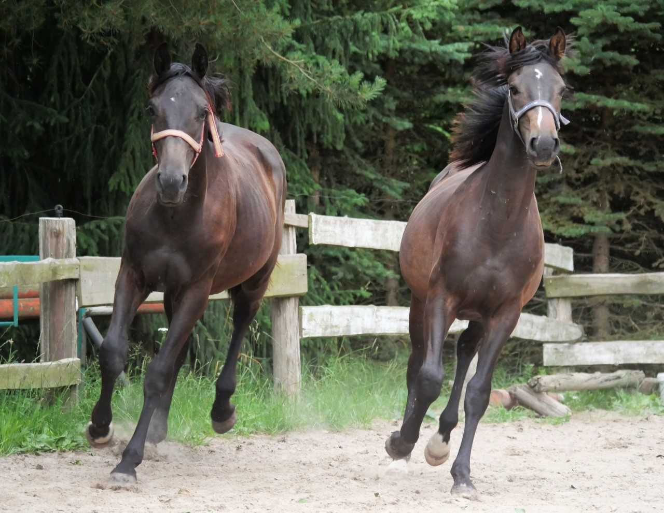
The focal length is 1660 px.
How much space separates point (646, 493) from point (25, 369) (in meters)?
4.13

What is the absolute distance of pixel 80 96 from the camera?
15859 millimetres

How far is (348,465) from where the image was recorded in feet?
36.8

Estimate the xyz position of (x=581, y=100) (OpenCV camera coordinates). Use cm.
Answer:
(296, -185, 1961)

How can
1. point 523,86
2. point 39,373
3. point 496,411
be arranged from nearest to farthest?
point 523,86
point 39,373
point 496,411

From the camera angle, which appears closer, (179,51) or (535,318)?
(179,51)

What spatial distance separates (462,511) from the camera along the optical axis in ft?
27.5

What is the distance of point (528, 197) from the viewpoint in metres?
9.68

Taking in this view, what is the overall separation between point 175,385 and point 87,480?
234cm

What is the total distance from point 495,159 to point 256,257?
2.35 meters

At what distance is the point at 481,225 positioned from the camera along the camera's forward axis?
962 centimetres

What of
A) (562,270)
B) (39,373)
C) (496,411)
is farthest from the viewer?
(562,270)

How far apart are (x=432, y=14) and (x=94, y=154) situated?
3.75 metres

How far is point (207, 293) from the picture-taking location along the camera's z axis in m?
9.95

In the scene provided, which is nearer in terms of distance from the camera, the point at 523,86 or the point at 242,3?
the point at 523,86

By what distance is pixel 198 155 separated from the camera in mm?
9414

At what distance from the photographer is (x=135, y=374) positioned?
14.8 metres

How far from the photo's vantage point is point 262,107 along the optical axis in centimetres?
1708

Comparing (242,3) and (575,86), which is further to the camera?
(575,86)

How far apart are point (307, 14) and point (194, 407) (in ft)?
17.1

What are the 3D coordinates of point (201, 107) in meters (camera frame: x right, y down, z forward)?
(-0.72, -0.83, 9.16)

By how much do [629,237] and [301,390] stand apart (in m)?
9.09

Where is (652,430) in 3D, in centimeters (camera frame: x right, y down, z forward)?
(276, 150, 1424)
